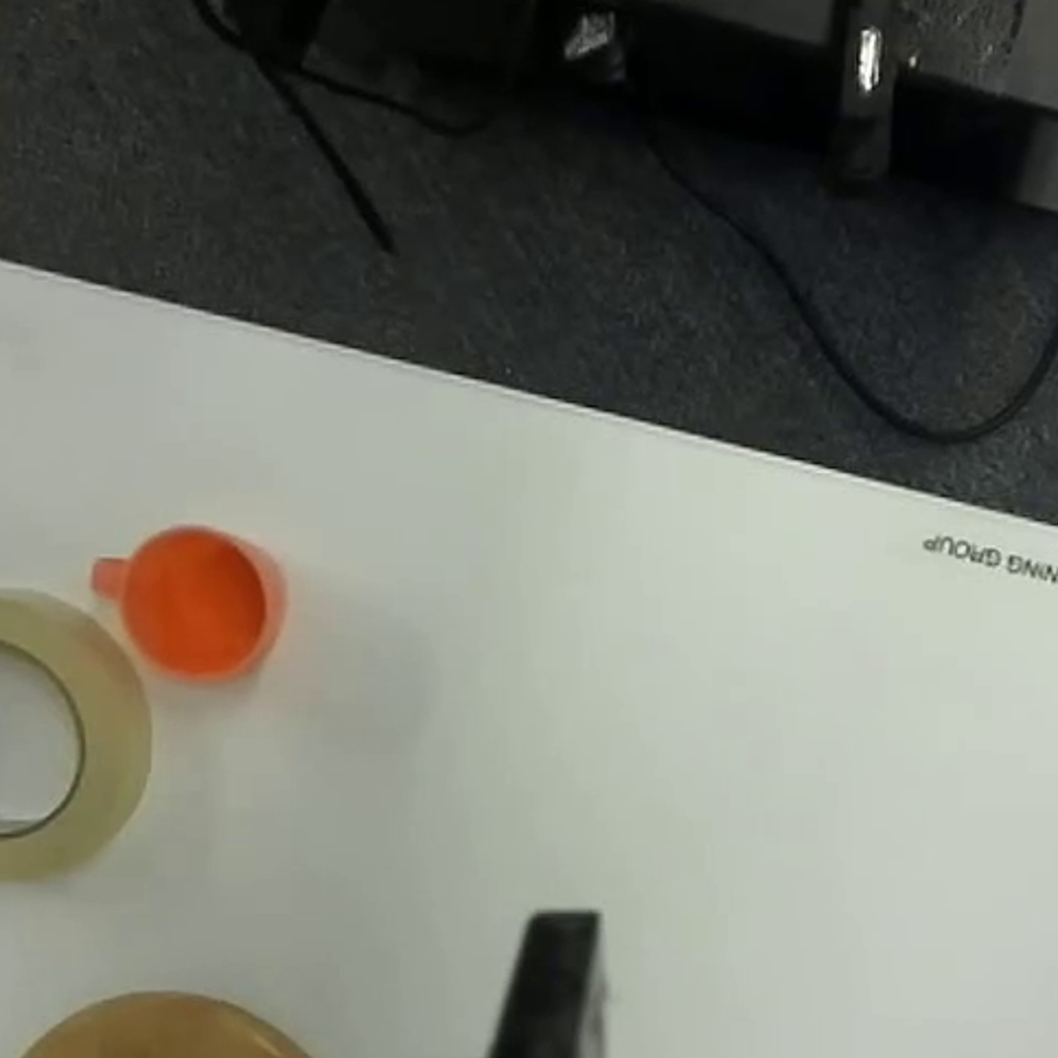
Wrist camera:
Edge to edge, the orange-red plastic cup at (x=191, y=588) spans 0.062 metres.
The camera is separated from the orange-red plastic cup at (x=191, y=588) by 0.623 metres.
